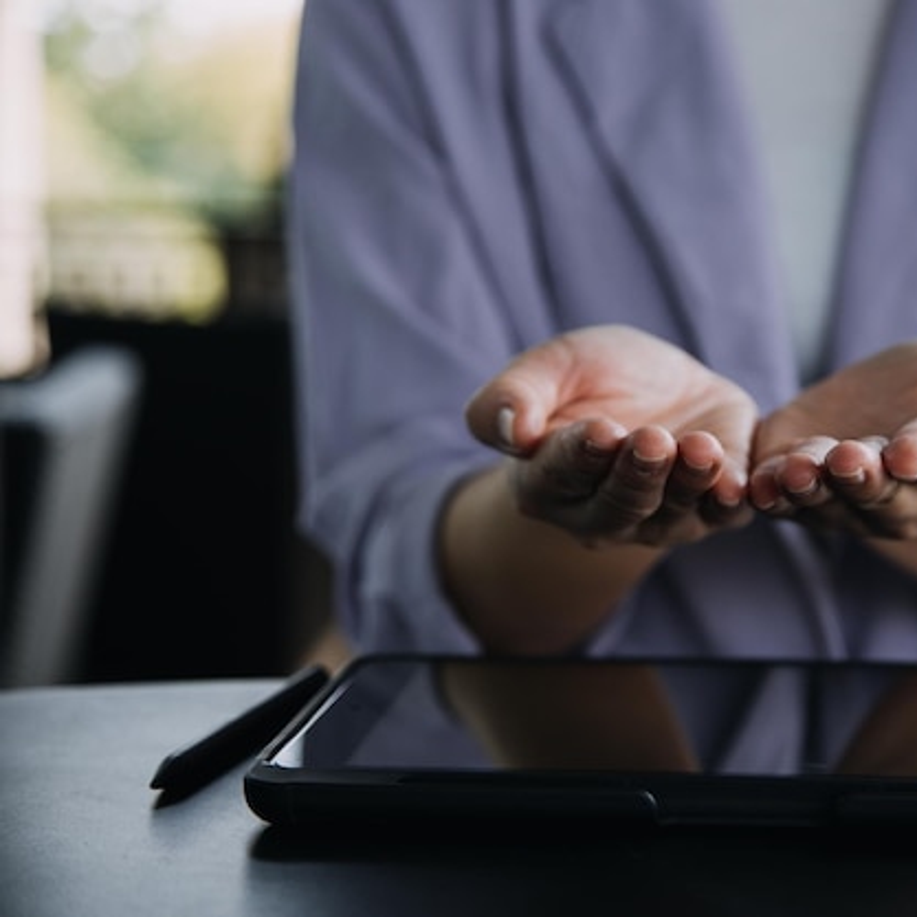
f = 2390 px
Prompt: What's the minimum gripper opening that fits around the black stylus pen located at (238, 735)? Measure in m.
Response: about 0.009 meters

